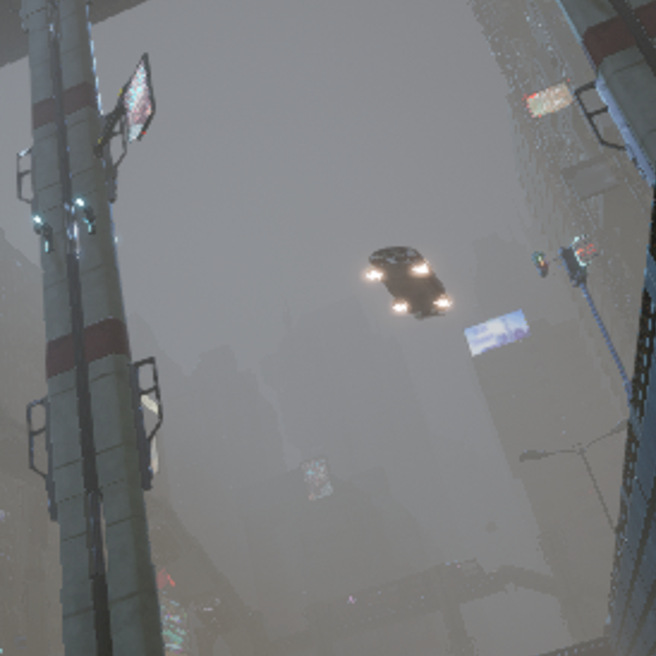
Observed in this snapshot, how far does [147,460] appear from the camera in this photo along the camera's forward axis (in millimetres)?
17931

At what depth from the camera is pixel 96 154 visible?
75.7 ft

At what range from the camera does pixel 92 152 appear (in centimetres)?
2313

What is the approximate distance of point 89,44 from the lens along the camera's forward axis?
1033 inches

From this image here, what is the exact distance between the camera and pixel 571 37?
5689 centimetres

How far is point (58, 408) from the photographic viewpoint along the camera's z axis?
62.4 ft

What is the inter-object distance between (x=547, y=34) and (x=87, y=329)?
49153mm

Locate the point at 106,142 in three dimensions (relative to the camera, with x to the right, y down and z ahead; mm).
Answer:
(-6383, -5200, 22895)

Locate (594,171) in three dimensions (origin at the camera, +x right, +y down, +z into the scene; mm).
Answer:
(18444, -10471, 53804)

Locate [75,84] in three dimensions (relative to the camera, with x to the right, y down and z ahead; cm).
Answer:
(-785, -738, 2487)

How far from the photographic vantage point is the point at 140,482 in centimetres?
1776

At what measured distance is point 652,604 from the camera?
21585mm

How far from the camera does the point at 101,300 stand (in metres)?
20.3
